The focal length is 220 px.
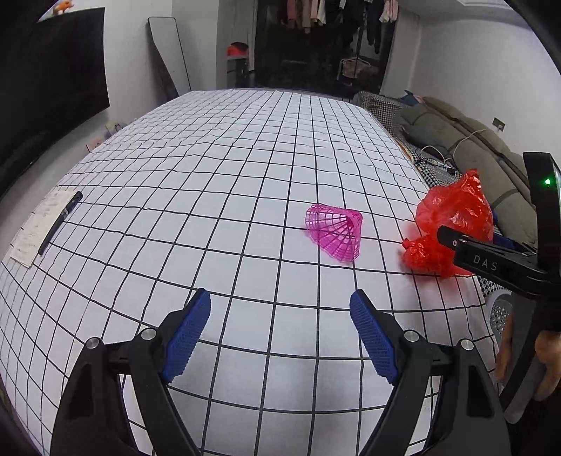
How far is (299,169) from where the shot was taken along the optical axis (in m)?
0.334

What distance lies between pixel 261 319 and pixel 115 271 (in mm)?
166

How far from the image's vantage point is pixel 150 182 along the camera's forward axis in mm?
286

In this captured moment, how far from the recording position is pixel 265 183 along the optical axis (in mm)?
299

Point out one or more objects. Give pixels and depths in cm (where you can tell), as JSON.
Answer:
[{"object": "pen", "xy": [59, 222]}, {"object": "grey perforated bin", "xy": [500, 310]}, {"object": "pink plastic shuttlecock", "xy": [335, 233], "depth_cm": 24.4}]

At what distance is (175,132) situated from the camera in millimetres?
424

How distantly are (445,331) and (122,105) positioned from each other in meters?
1.995

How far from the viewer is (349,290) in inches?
7.70

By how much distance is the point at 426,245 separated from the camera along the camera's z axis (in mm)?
198

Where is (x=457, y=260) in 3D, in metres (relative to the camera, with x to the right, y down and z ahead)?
(0.134, 0.019, 0.121)

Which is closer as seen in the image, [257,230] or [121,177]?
[257,230]

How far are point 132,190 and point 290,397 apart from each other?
13.22 inches

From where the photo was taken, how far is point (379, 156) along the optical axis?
41.3 centimetres

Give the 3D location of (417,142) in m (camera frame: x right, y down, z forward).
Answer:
(1.062, -0.720, 1.312)

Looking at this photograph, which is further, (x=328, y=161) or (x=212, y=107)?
(x=212, y=107)

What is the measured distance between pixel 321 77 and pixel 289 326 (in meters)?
3.713

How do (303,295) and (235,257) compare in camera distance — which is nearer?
(303,295)

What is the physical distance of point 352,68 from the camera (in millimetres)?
2259
